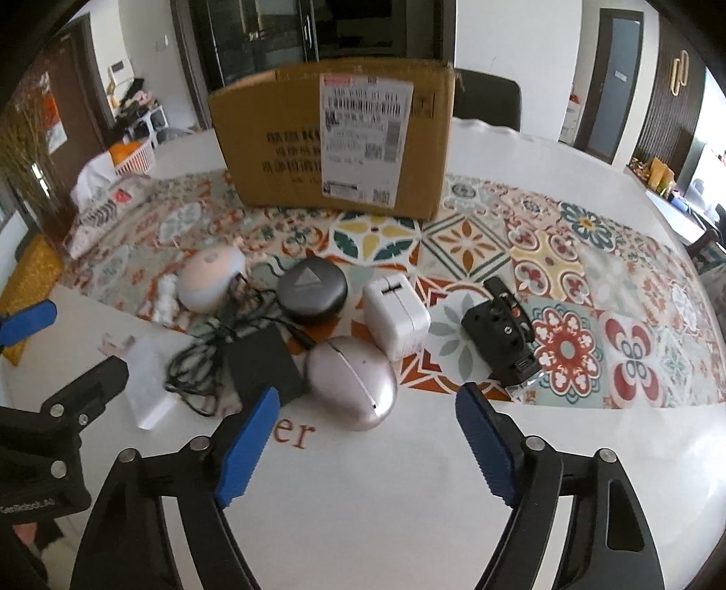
Query: Assess if point (184, 343) is at a larger distance from the camera than point (442, 496).
a) Yes
b) No
Result: a
Query: Which is nearest the camera out of point (582, 164) and point (301, 330)?
a) point (582, 164)
b) point (301, 330)
Result: b
Query: What distance is point (335, 486) from the camera at?
a) 307 millimetres
b) 69 millimetres
c) 647 millimetres
d) 146 millimetres
Result: d
Query: how far away is point (144, 318) from the camera in this shot
a) 62 millimetres
b) 117 millimetres
c) 222 millimetres
Result: c
Query: please estimate depth for point (478, 301)
a) 374 millimetres
b) 654 millimetres
c) 122 millimetres
d) 214 millimetres
Result: d
Query: What is the true 3D distance from point (335, 486) to point (144, 318)?
a) 114 millimetres
b) 53 millimetres
c) 25 millimetres
d) 244 millimetres
Result: d
Query: distance from point (301, 330) to point (478, 301)?
a) 141 millimetres
b) 213 millimetres
Result: a
